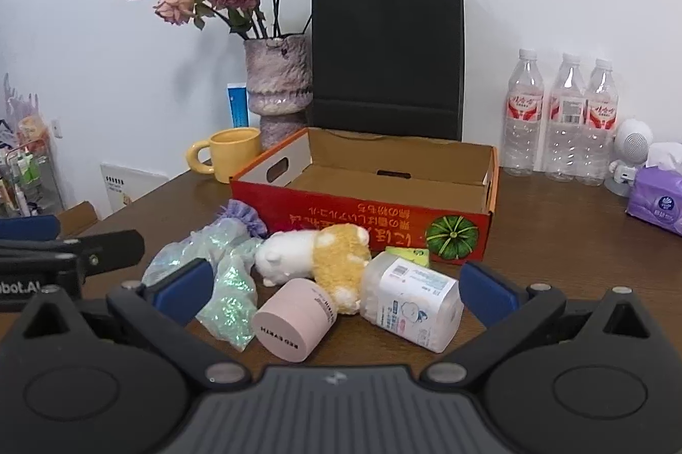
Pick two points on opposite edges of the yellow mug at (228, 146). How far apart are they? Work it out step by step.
Physical size ≈ 12.6 cm
Endpoints: (200, 172), (250, 127)
Apparent size = sqrt((250 - 200)^2 + (172 - 127)^2) = 67 px
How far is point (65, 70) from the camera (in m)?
1.159
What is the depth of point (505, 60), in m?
0.604
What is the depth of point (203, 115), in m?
0.935
